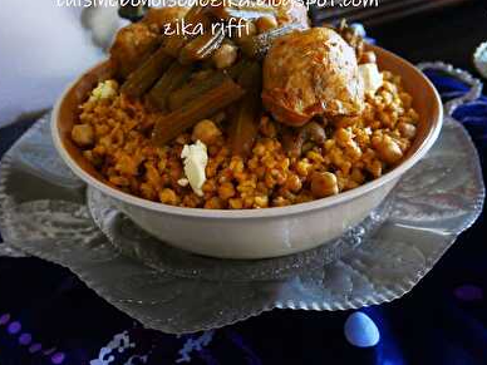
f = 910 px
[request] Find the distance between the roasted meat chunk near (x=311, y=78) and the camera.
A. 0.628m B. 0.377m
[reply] A
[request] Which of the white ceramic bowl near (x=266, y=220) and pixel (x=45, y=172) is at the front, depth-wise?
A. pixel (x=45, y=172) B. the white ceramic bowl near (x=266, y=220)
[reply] B
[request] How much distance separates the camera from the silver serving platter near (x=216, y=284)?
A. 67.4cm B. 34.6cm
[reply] A
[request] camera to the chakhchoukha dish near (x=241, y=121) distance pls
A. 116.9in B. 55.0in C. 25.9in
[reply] C
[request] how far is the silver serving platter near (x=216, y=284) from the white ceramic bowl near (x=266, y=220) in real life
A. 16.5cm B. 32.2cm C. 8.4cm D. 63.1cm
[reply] C
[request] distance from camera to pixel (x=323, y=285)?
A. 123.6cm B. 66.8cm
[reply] B
